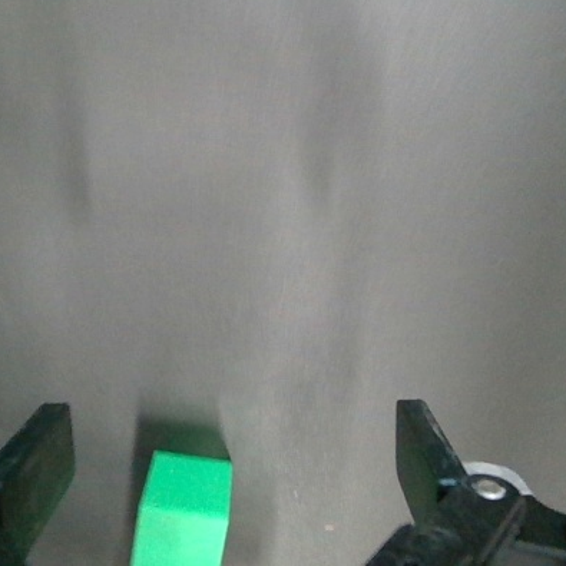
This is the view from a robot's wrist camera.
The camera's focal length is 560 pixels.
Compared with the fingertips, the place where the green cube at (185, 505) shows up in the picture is lower.
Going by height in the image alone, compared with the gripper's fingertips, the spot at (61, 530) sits lower.
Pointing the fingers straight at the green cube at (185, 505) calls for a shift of 2.4 cm to the left and 5.5 cm down.
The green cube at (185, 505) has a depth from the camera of 22.4 cm.
